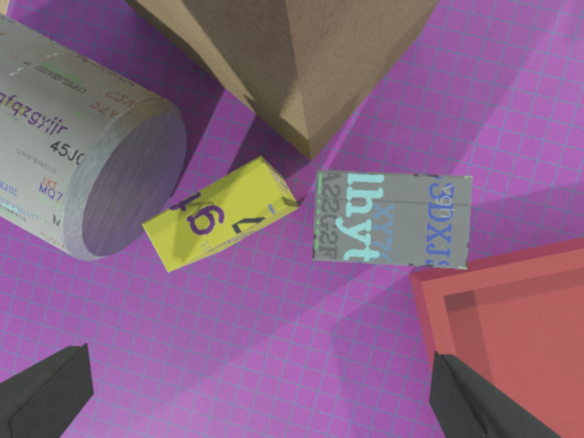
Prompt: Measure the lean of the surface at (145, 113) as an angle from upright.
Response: 24 deg

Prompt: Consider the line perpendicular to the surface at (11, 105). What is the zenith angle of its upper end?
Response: 14 deg

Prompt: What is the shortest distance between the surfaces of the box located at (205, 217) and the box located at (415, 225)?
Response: 1 centimeter

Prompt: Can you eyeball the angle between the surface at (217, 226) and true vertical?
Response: 90 deg

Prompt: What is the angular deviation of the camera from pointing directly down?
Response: 4 deg

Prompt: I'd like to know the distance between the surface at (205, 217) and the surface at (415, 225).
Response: 7 centimeters

